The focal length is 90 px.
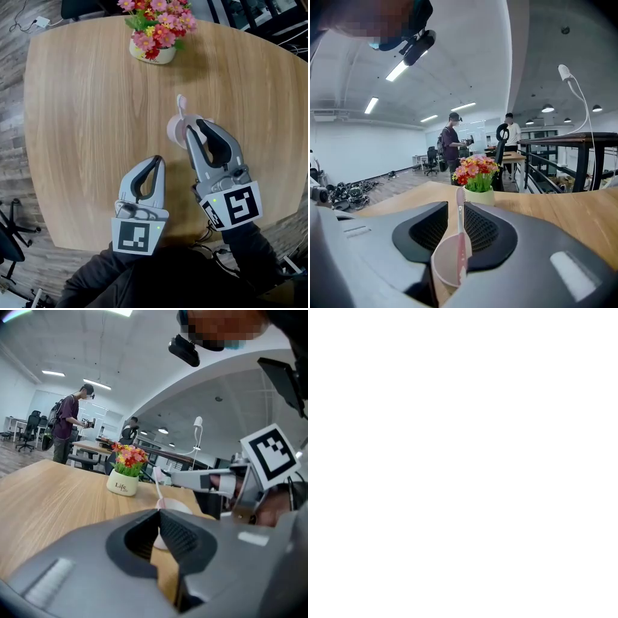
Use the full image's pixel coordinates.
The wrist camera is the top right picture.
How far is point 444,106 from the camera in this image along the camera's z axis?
199.72 inches

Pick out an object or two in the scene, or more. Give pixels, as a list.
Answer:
- cup (446, 265)
- toothbrush (460, 231)

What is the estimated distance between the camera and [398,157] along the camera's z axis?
178.23 inches

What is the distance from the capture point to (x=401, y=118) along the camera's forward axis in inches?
168.46

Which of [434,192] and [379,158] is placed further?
[379,158]

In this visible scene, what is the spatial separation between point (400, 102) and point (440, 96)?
6.843 ft

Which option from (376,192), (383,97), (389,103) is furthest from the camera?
(389,103)

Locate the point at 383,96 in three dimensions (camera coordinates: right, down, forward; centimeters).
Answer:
(-339.4, -252.2, 266.6)

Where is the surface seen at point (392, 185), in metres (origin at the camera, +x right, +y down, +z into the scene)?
(-2.433, 1.098, 2.459)

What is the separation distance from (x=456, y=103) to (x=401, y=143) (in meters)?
4.03

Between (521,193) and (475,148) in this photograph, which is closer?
(521,193)

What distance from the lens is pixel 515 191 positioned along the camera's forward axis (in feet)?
5.45

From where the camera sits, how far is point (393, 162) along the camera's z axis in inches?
167.26

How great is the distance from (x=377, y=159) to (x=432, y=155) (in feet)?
10.36

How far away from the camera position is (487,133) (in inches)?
186.31

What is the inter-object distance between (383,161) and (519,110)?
843.5 cm

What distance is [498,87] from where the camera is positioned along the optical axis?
352.2 cm

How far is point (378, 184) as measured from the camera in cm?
256.1
